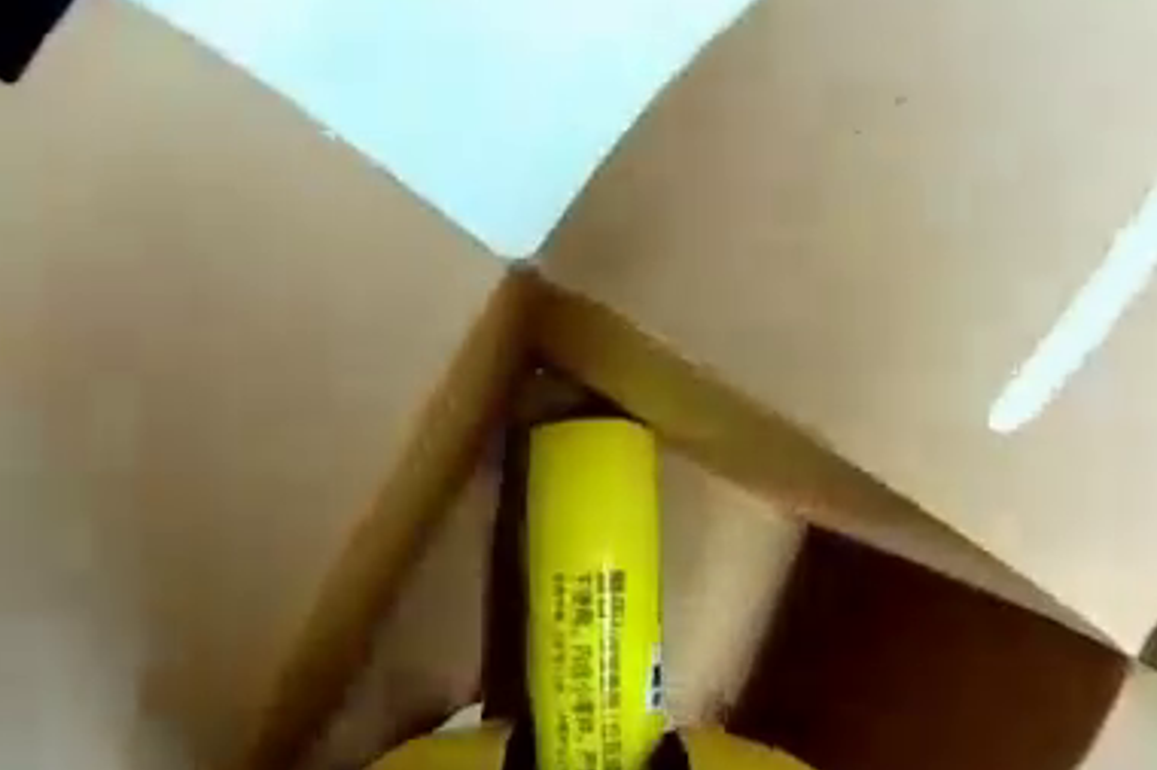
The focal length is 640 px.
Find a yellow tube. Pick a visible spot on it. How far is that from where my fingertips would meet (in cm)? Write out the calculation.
Where the fingertips would meet: at (648, 687), depth: about 12.8 cm
Yellow tube: at (595, 467), depth: about 10.4 cm
Ahead = object depth - fingertip depth = 10.4 - 12.8 = -2.4 cm
Right of the fingertips: about -1.1 cm
Down from the fingertips: about -4.9 cm
Distance = sqrt(ahead^2 + right^2 + down^2) = sqrt((-2.4)^2 + (-1.1)^2 + (-4.9)^2) = 5.6 cm
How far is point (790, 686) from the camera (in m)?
0.134
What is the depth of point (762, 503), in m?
0.138
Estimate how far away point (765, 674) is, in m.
0.139
